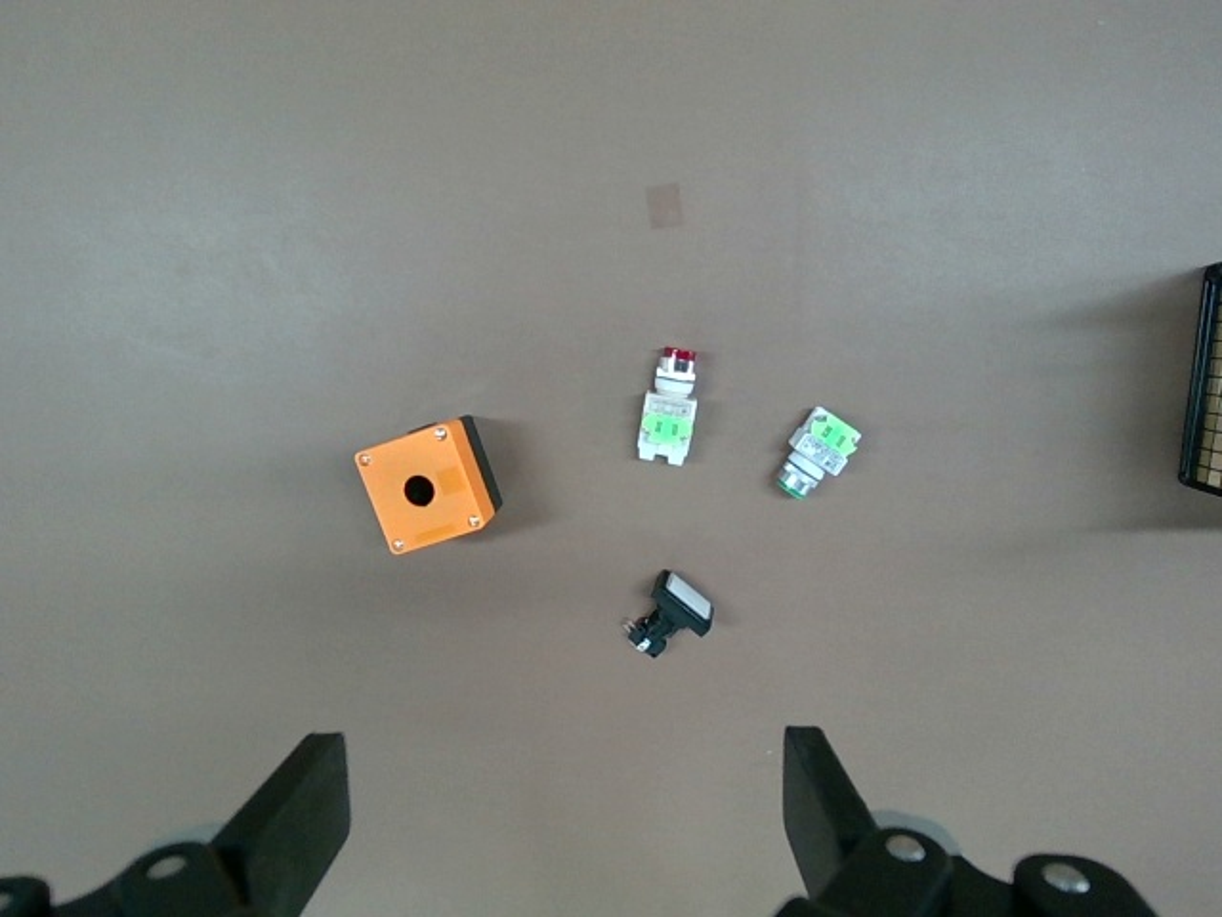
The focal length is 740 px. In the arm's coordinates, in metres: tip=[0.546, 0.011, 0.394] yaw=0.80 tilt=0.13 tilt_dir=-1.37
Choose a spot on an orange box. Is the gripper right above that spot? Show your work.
Orange box: pixel (430, 482)
Where the gripper would land: (641, 451)
Offset right in the picture ≈ -0.147 m
Offset up in the picture ≈ -0.017 m
Picture right, in the arm's axes = (cos(yaw), sin(yaw)) = (cos(0.80), sin(0.80)) = (0.697, 0.717)
Picture up, in the arm's axes = (-sin(yaw), cos(yaw)) = (-0.717, 0.697)
Move = offset right · picture right + offset up · picture up = -0.147 · (0.697, 0.717) + (-0.017) · (-0.717, 0.697) = (-0.090, -0.117) m
Target = tip + move = (0.546, 0.011) + (-0.090, -0.117) = (0.456, -0.106) m
Distance to move = √((-0.090)² + (-0.117)²) = 0.148 m
Lined up (within 0.02 m)? 0.148 ≥ 0.02, so no
